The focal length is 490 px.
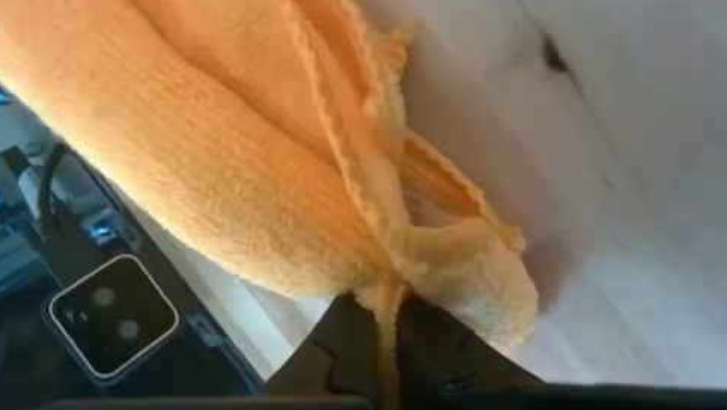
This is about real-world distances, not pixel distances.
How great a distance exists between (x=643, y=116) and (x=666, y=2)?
0.017 metres

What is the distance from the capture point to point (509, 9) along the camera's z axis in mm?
81

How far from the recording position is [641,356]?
0.101 meters

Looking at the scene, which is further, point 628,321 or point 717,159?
point 628,321

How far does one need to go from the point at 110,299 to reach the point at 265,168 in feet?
0.527

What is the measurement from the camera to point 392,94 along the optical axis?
0.318ft

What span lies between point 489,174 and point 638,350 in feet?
0.149

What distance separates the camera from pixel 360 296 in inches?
3.63

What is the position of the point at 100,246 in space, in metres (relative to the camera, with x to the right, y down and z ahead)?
(-0.127, 0.020, 0.223)

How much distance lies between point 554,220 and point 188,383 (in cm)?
18.8

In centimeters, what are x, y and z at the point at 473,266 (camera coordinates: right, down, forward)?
(2.1, 1.2, 9.5)

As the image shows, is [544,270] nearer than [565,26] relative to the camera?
No

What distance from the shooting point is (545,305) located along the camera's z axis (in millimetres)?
110

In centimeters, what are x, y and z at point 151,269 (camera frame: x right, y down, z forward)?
(-10.3, 3.1, 22.7)

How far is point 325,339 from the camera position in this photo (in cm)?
7.3

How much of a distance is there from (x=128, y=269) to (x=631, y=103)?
215mm

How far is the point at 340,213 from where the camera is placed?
0.097 meters

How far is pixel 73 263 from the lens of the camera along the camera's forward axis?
8.51 inches

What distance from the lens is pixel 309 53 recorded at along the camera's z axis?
9.8 centimetres

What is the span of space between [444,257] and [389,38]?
44 millimetres

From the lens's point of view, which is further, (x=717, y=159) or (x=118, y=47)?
(x=118, y=47)
